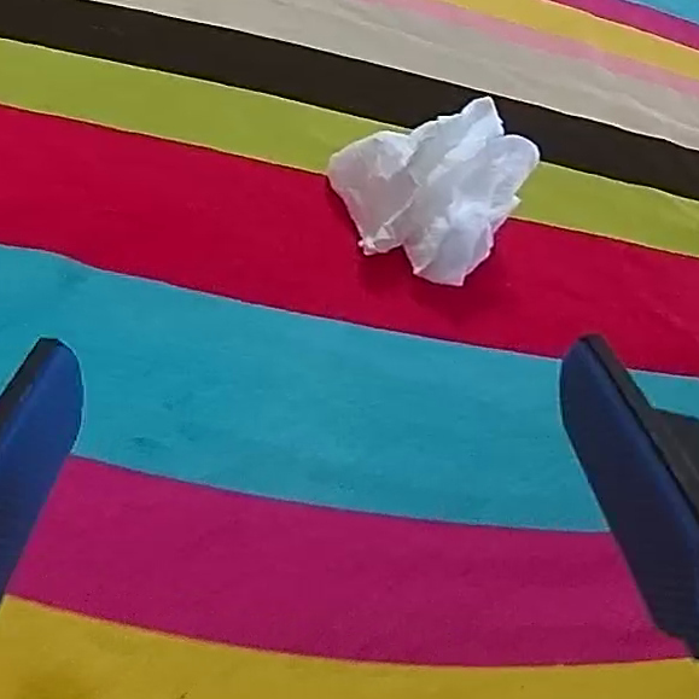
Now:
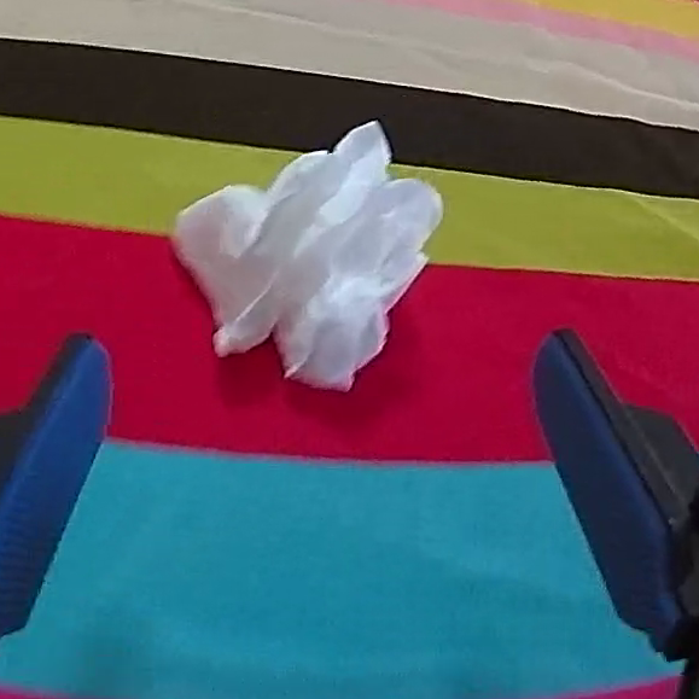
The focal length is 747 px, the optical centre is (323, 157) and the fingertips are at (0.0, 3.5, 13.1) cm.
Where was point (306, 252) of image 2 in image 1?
[435, 182]
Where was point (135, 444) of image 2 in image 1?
[296, 314]
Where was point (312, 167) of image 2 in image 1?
[444, 121]
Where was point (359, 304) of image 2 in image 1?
[476, 219]
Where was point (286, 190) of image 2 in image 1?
[427, 133]
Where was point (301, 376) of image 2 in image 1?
[425, 273]
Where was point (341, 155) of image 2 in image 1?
[465, 116]
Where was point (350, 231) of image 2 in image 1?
[470, 169]
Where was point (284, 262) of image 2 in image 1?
[421, 186]
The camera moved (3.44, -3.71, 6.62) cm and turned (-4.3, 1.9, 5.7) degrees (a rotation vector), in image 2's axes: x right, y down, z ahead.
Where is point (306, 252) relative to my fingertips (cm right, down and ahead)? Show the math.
In image 1: (435, 182)
Lens distortion: small
Without the rotation = (435, 182) rotated by (4.3, -1.9, -5.7) degrees = (409, 116)
Parallax in y = 116 - 252 = -136 px
Pixels from centre = 116 - 157 = -41 px
Depth = (focal length * move down - pixels from centre * move ahead) / parallax = (747 * (-3.71) - (-41) * 6.62) / (-136) = (-2771.37 - (-271.42)) / (-136) = -2499.95 / (-136) = 18.4 cm
Right of the camera = (x - centre x) * depth / focal length = (306 - 323) * 18.4 / 747 = -0.4 cm
Down from the camera = (y - centre y) * depth / focal length = (252 - 157) * 18.4 / 747 = 2.3 cm
From the fingertips = (right, down, depth) - fingertips = (-0.4, 2.3, 18.4) - (0.0, 3.5, 13.1) = (-0.4, -1.2, 5.3) cm
Would the fingertips close on that exact spot? no
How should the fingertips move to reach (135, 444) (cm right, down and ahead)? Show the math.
In image 1: (296, 314)
Lens distortion: too large to triangulate
Depth ~ 16.7 cm
Right of the camera ~ -4.5 cm
Down from the camera ~ 6.9 cm
From the fingertips = (right, down, depth) - fingertips = (-4.5, 6.9, 16.7) - (0.0, 3.5, 13.1) = (-4.5, 3.4, 3.6) cm
Would the fingertips close on that exact spot? no
